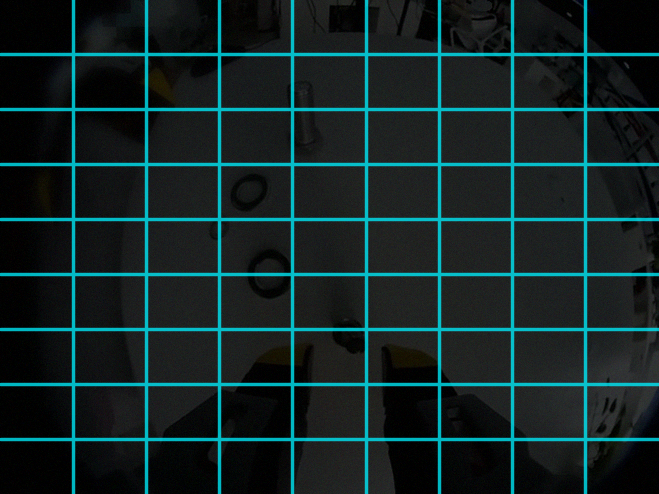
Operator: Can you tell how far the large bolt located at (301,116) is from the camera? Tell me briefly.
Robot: It's roughly 14.0cm from the lens.
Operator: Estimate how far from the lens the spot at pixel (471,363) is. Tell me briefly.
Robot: Estimated at 13.3cm.
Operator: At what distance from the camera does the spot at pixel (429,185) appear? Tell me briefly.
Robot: Maybe 17.5cm.
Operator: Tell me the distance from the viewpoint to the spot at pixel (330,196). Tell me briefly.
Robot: 16.7cm.
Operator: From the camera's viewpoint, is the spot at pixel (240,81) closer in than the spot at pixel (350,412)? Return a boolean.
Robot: false
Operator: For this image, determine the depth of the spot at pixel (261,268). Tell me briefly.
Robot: Around 14.9cm.
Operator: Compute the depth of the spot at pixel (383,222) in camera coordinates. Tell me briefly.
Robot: Its depth is about 16.3cm.
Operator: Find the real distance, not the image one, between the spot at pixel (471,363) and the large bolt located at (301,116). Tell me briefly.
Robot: Estimated: 23.4cm.
